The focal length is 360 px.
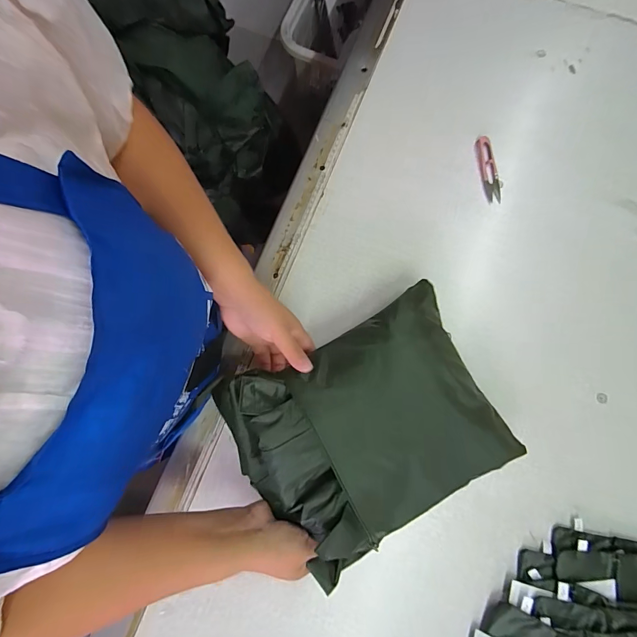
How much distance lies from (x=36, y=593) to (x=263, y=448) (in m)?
0.20

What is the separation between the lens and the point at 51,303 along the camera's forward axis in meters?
0.17

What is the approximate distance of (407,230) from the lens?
52.8cm

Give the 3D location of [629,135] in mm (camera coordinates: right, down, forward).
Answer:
(492, -291, 558)

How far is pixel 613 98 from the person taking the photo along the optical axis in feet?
1.86

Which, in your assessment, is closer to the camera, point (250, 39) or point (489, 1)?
point (489, 1)

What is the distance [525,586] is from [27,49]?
653mm

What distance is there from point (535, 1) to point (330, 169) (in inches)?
19.07

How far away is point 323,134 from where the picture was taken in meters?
0.54

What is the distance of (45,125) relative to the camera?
0.560 feet

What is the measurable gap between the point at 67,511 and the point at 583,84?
0.84 meters

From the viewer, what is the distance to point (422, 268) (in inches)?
20.48

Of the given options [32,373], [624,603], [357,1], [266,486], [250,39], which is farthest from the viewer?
[250,39]

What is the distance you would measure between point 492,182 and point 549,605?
0.55 metres

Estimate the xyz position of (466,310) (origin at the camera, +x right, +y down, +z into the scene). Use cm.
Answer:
(21.5, -1.3, 52.0)

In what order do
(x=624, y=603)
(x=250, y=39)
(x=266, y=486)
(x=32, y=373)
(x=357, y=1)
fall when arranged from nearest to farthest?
(x=32, y=373)
(x=266, y=486)
(x=624, y=603)
(x=357, y=1)
(x=250, y=39)

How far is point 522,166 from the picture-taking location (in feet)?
1.77

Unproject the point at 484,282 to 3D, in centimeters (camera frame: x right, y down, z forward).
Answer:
(24.3, -5.3, 52.2)

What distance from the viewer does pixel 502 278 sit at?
20.60 inches

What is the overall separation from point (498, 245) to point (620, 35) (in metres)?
0.45

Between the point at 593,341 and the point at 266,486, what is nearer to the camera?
the point at 266,486

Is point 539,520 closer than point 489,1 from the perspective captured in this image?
Yes

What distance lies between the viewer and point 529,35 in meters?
0.57
